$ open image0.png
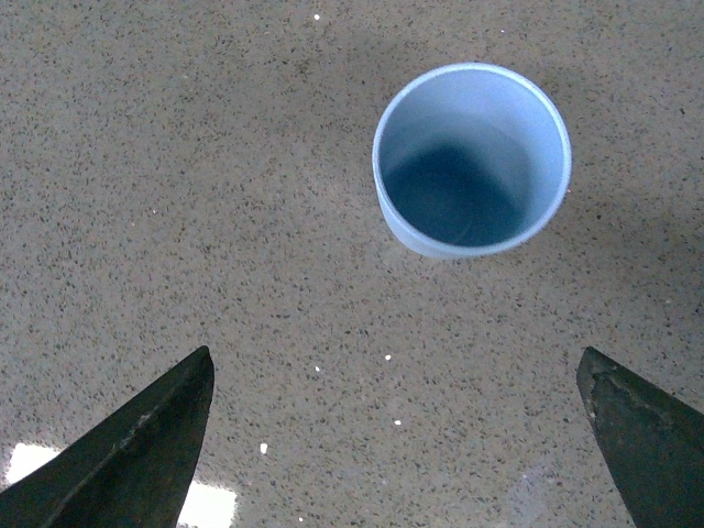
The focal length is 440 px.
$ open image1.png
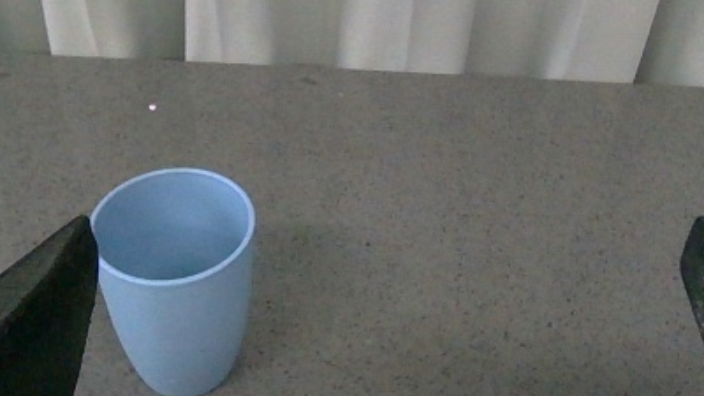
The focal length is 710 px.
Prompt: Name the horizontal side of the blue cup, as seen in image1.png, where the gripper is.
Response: right

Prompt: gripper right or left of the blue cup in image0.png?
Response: left

